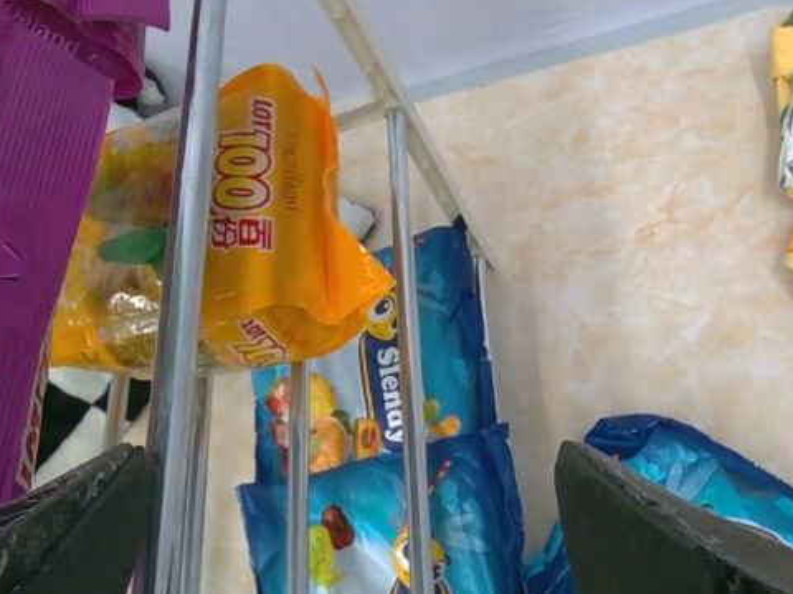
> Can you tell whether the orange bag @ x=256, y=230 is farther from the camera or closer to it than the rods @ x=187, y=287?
Farther
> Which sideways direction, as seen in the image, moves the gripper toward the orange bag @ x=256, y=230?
Left
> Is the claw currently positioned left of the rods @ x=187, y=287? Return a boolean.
False
